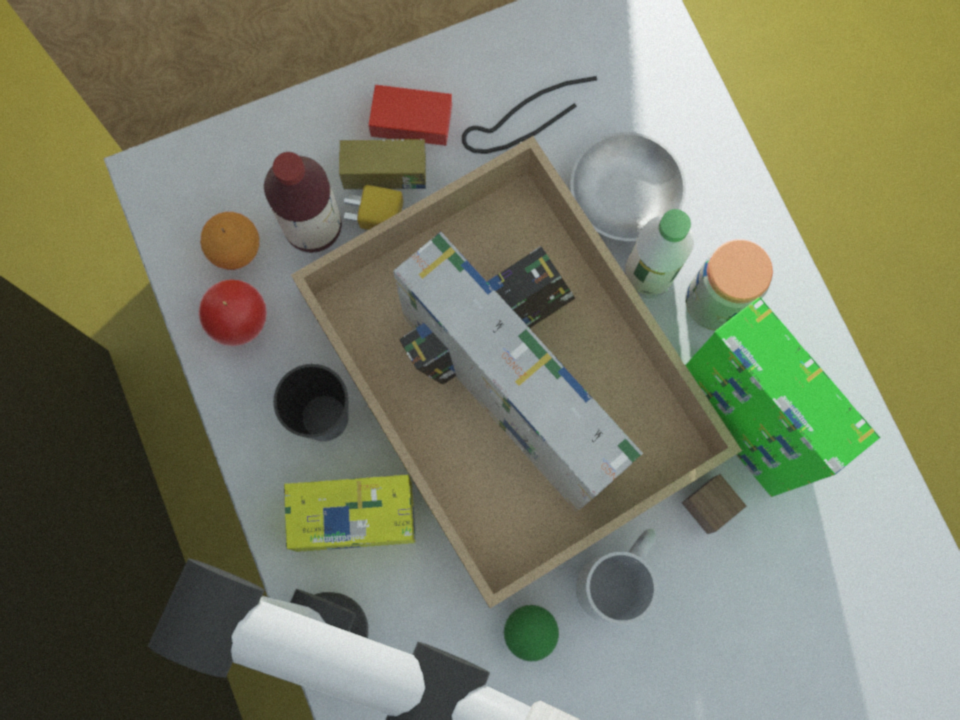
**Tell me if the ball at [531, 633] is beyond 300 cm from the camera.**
no

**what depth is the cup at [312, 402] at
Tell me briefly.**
The cup at [312, 402] sits about 122 cm away.

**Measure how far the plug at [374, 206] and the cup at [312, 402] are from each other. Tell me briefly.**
~23 cm

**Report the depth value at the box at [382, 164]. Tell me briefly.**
Roughly 123 cm.

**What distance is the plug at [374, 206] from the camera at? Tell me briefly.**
123 cm from the camera.

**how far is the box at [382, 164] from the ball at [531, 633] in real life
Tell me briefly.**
Estimated: 52 cm.

